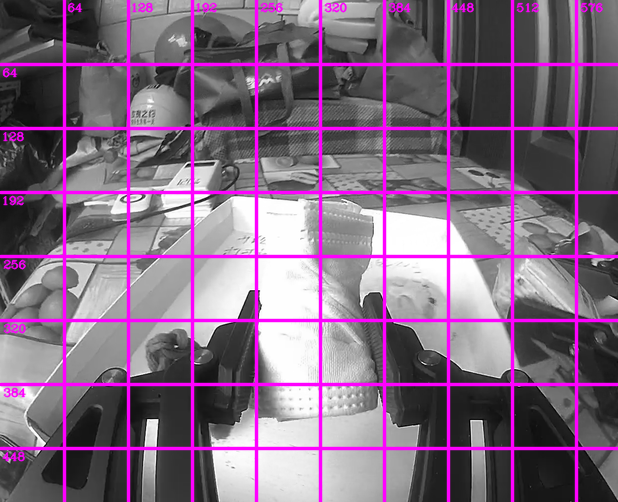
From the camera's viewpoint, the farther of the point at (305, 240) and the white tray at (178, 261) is the white tray at (178, 261).
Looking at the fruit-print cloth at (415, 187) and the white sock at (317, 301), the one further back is the fruit-print cloth.
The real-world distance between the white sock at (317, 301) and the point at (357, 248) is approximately 3.0 centimetres.
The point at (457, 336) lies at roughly 20.8 centimetres from the camera.
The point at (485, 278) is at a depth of 28.0 centimetres.
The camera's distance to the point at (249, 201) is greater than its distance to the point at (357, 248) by 21.6 centimetres.
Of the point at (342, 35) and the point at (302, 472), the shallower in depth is the point at (302, 472).
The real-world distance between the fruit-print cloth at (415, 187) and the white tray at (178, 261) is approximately 40.9 centimetres.
